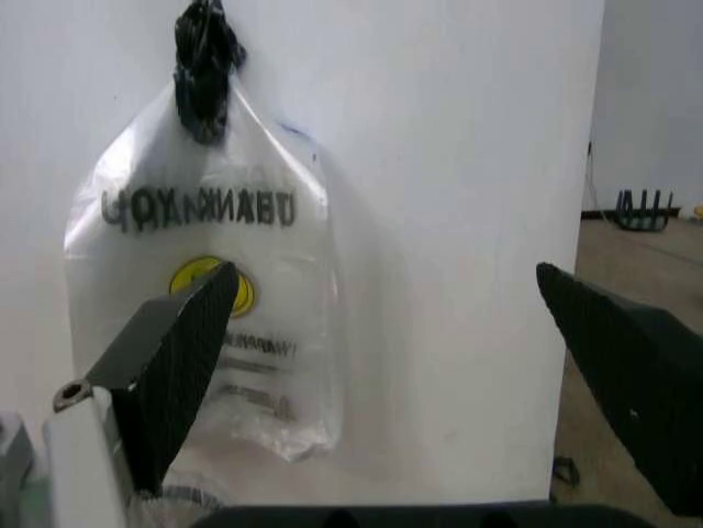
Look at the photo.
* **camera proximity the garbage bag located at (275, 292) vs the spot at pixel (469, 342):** The garbage bag located at (275, 292).
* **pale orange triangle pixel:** Pale orange triangle not found.
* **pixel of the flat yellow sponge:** Not in view.
